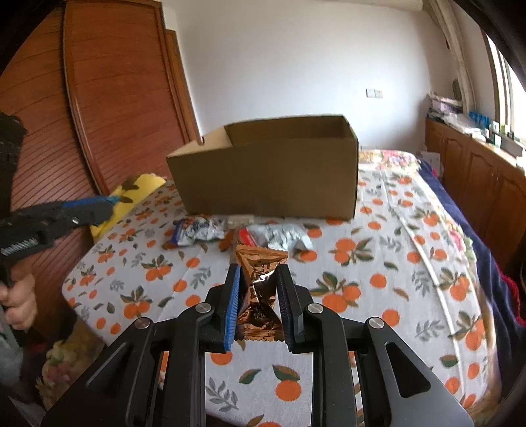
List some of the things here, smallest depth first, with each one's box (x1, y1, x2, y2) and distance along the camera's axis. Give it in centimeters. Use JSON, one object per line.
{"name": "silver snack packet", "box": [238, 223, 313, 252], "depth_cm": 24.8}
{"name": "brown cardboard box", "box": [167, 116, 358, 219], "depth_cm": 25.2}
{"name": "silver snack packet", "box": [171, 216, 225, 246], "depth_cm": 30.8}
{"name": "yellow cloth", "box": [90, 174, 166, 243], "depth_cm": 66.2}
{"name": "white light switch", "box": [366, 89, 376, 98], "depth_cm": 143.9}

